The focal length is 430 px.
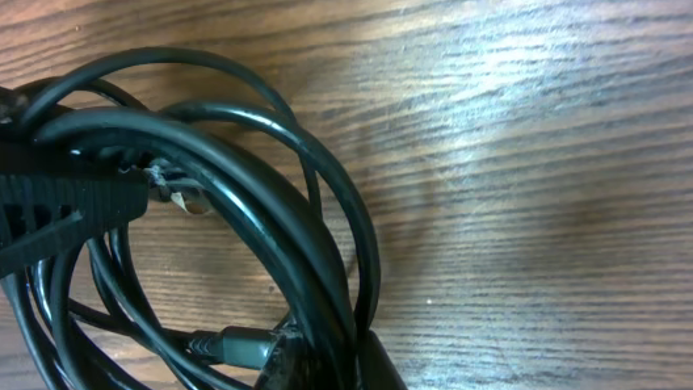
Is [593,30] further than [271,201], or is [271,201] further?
[593,30]

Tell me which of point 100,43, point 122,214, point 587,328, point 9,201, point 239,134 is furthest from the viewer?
point 100,43

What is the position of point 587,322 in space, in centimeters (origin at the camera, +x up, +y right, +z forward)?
(-3.9, 7.4, 12.9)

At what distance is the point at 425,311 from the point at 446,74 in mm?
80

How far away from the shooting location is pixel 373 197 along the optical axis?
0.149 metres

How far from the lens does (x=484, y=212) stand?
0.447ft

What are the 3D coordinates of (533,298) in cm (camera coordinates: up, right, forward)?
(-3.3, 5.9, 13.4)

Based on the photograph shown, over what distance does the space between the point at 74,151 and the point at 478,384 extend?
138 mm

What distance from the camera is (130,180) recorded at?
0.100 meters

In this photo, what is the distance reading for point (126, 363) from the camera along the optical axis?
0.207 meters

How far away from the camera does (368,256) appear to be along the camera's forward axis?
0.101 metres

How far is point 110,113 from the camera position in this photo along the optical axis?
8.6cm

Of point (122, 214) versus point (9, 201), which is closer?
point (9, 201)

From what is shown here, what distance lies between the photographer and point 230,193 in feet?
0.280

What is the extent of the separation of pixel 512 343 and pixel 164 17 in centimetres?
17.9

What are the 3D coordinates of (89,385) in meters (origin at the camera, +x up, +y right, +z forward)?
(-0.052, -0.070, 0.115)

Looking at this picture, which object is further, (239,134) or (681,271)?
(239,134)

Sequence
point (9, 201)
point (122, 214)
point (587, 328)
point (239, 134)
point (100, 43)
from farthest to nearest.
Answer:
1. point (100, 43)
2. point (239, 134)
3. point (587, 328)
4. point (122, 214)
5. point (9, 201)

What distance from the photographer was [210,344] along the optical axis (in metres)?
0.124

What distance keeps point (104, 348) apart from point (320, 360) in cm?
18.2

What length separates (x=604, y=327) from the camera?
0.418 feet

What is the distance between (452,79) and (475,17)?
0.76 inches
